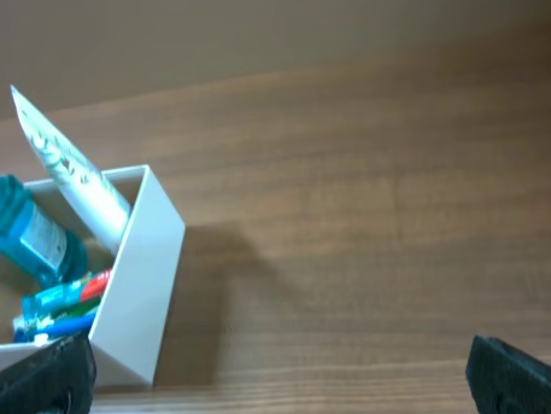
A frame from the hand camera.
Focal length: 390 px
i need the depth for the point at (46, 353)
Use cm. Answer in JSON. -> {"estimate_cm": 7.9}
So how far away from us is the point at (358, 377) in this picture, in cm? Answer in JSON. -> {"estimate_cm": 32.3}
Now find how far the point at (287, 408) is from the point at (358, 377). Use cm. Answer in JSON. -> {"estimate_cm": 6.4}
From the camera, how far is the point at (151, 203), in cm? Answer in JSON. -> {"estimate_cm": 39.4}
